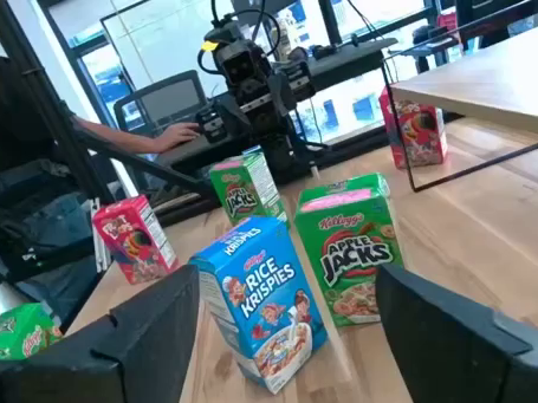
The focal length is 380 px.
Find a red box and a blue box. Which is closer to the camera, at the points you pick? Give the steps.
Red box: pixel (125, 222), depth ≈ 55.0 cm
Blue box: pixel (257, 296), depth ≈ 28.7 cm
Comparison: 28.7 < 55.0
Closer: blue box
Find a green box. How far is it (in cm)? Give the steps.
Location: (344, 219)
Opposite edges: (310, 260), (398, 243)
Size in the image = √((398 - 310)² + (260 - 243)²) = 90 px
Physical size ≈ 7.0 cm
Depth = focal length × physical size / size in the image = 380 × 7.0 / 90 = 29.6 cm
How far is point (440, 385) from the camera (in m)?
0.074
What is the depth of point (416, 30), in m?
2.713
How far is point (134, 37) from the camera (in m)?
3.082
